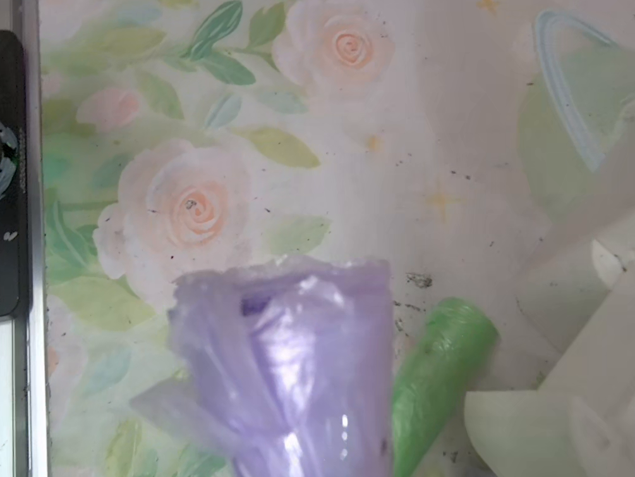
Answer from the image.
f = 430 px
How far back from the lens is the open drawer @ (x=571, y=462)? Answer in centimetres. Close to 12.2 cm.
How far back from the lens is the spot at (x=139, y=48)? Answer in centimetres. Close to 32.6 cm.
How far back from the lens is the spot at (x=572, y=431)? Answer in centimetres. Close to 11.9 cm.
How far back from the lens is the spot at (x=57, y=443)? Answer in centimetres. Close to 23.8 cm.
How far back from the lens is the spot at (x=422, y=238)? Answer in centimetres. Close to 29.9 cm.
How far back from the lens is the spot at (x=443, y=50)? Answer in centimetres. Close to 35.0 cm.
